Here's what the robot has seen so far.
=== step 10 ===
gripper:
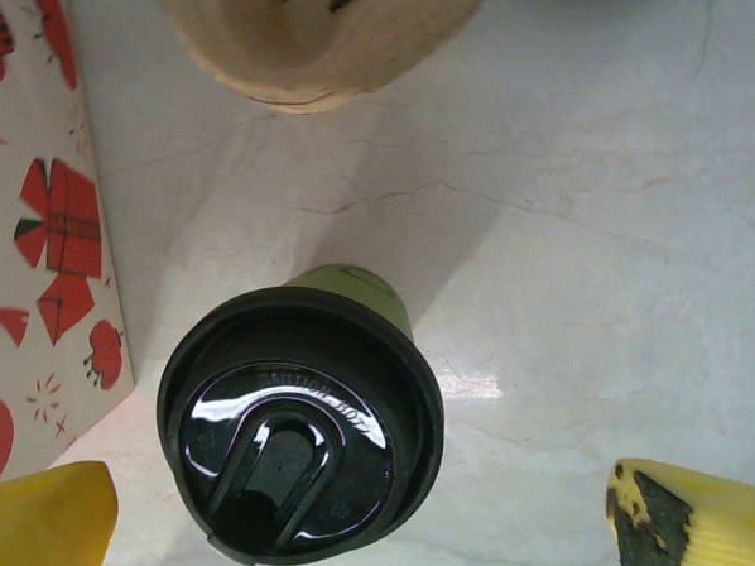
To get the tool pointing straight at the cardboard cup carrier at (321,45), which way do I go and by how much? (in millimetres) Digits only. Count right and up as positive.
-12, 76
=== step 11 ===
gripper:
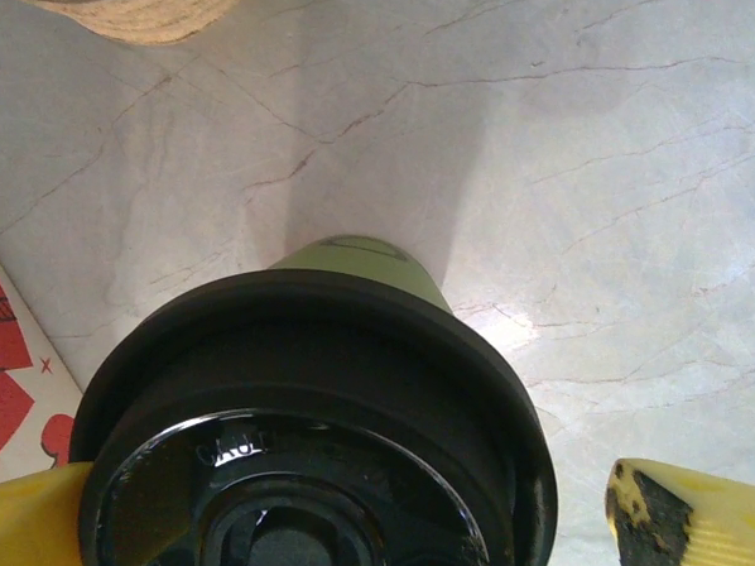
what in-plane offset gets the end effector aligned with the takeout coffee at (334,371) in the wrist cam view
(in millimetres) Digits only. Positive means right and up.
-4, 29
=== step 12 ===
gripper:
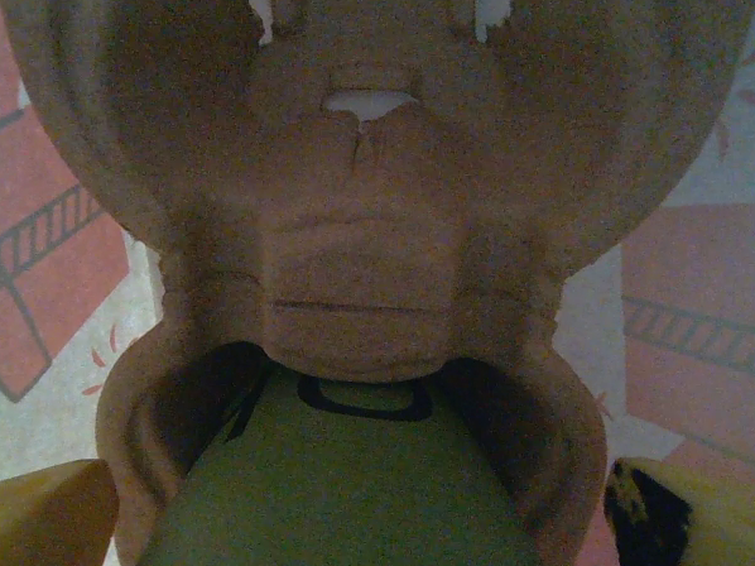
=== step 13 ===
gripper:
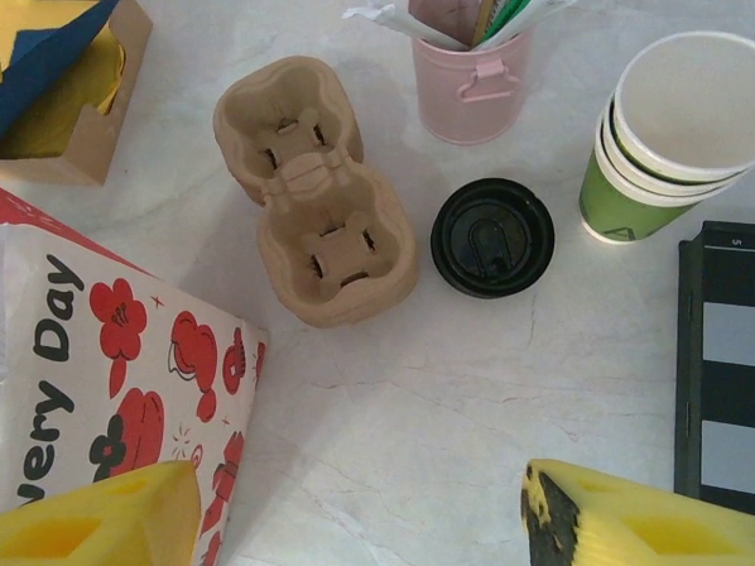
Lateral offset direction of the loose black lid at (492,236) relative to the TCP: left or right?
right
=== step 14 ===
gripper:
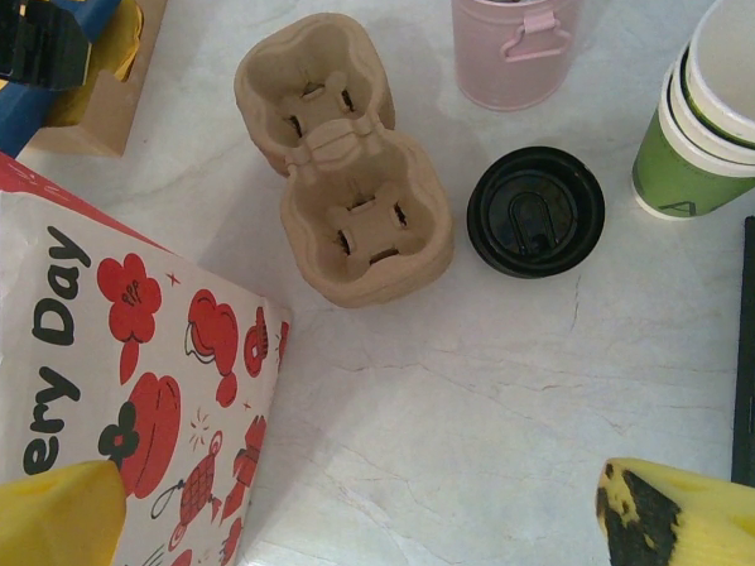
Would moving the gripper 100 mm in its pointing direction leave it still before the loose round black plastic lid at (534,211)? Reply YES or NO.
YES.
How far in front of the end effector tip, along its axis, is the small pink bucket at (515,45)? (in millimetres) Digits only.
303
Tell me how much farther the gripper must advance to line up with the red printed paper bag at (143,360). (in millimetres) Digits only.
115
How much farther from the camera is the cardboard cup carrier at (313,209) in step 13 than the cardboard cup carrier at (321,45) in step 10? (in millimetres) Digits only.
220
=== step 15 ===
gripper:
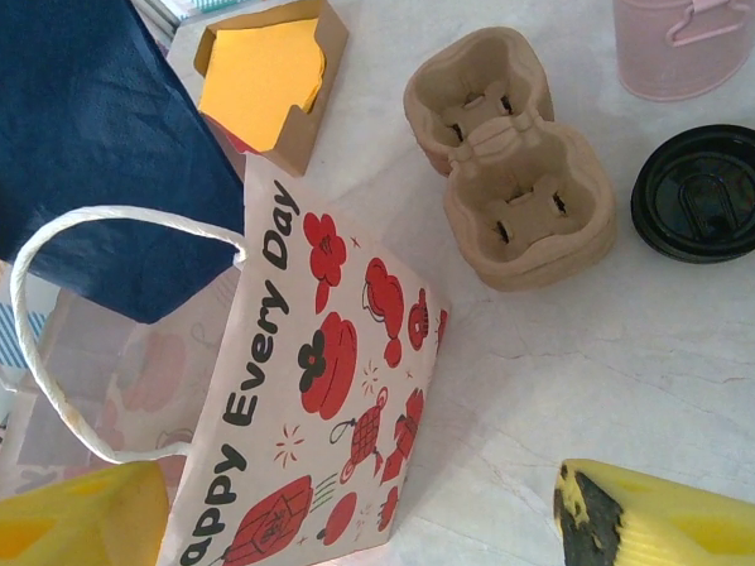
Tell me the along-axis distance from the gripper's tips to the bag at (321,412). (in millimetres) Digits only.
141
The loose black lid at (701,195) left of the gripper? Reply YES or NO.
NO.
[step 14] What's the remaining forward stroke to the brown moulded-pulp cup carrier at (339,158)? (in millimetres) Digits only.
278
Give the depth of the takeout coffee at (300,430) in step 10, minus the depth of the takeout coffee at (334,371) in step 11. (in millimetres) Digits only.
60
